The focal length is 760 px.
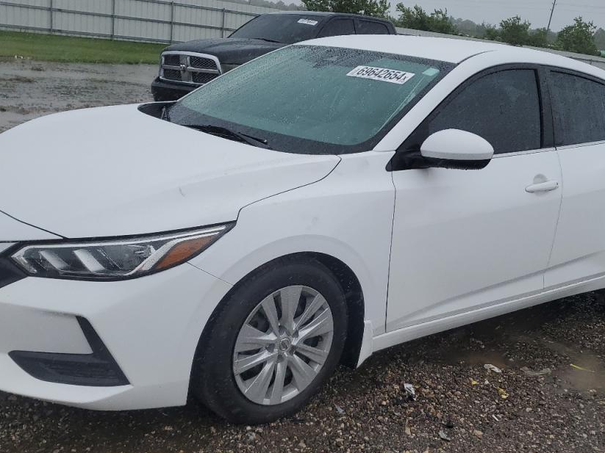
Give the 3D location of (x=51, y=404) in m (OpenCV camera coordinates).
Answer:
(-1.11, 0.79, 3.34)

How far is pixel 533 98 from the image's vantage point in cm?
420

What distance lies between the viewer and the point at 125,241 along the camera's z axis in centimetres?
276

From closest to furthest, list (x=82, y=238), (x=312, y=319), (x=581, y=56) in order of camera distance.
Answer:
(x=82, y=238)
(x=312, y=319)
(x=581, y=56)

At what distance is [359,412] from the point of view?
3.51 metres

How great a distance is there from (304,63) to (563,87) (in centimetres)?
152

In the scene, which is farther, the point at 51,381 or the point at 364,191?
the point at 364,191

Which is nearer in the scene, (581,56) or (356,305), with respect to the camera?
(356,305)

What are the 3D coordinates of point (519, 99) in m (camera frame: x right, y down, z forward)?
(1.19, -0.69, 4.13)

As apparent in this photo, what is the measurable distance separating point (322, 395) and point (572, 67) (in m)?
2.52

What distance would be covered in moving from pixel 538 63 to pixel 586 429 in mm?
2023

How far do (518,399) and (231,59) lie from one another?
28.2 feet

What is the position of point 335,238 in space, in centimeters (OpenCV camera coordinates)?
(14, 5, 318)

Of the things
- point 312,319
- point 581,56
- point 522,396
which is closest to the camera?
point 312,319

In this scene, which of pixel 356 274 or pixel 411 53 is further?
pixel 411 53

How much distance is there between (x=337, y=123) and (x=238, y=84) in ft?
3.19

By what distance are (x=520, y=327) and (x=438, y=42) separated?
1931 millimetres

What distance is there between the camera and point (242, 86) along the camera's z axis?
14.2ft

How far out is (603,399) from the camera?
3.98 meters

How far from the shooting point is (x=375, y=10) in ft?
127

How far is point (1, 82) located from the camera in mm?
14668

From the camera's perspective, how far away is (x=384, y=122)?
3574mm

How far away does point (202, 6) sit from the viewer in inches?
1280
